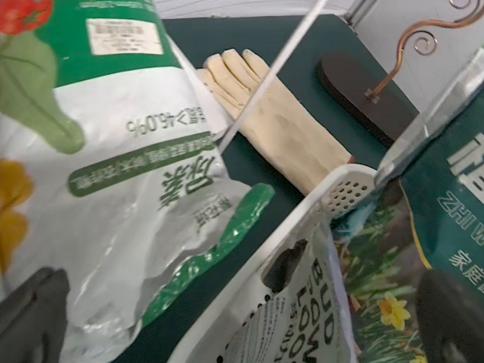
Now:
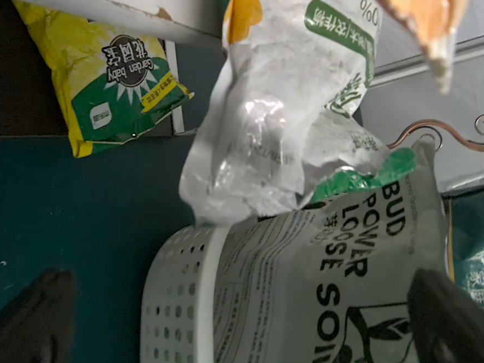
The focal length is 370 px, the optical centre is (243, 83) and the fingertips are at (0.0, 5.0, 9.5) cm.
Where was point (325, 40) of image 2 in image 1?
[100, 192]
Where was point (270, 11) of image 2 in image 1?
[36, 214]
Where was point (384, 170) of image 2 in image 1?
[225, 234]
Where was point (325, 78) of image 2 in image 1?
[110, 225]
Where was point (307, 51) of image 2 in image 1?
[84, 216]
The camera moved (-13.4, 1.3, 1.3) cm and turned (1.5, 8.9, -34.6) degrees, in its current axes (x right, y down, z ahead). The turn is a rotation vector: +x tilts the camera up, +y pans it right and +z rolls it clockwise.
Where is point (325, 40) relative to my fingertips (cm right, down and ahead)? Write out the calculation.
Same point in image 1: (100, 192)
Lens distortion: small
Without the rotation = (100, 192) rotated by (-1.5, -8.9, 34.6) degrees = (-13, 84)
Shift in x = -13 - 325 = -338 px
Pixels from centre = -13 - 243 = -256 px
Depth = (focal length · move right - pixels from centre · move ahead) / shift = (370 · (-13.4) - (-256) · 1.3) / (-338) = (-4958 - (-332.8)) / (-338) = -4625.2 / (-338) = 13.7 cm
Right of the camera = (x - centre x) · depth / focal length = (325 - 243) · 13.7 / 370 = 3.0 cm
Down from the camera = (y - centre y) · depth / focal length = (40 - 83) · 13.7 / 370 = -1.6 cm
Offset = (right, down, depth) - fingertips = (3.0, -1.6, 13.7) - (0.0, 5.0, 9.5) = (3.0, -6.6, 4.2) cm
Between the fingers? no
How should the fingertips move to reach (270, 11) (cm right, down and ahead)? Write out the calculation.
Same point in image 1: (36, 214)
Lens distortion: small
Without the rotation = (36, 214) rotated by (-1.5, -8.9, 34.6) degrees = (-94, 63)
Shift in x = -94 - 270 = -364 px
Pixels from centre = -94 - 243 = -337 px
Depth = (focal length · move right - pixels from centre · move ahead) / shift = (370 · (-13.4) - (-337) · 1.3) / (-364) = (-4958 - (-438.1)) / (-364) = -4519.9 / (-364) = 12.4 cm
Right of the camera ≈ 0.9 cm
Down from the camera ≈ -2.2 cm
Offset = (right, down, depth) - fingertips = (0.9, -2.2, 12.4) - (0.0, 5.0, 9.5) = (0.9, -7.2, 2.9) cm
Between the fingers? no
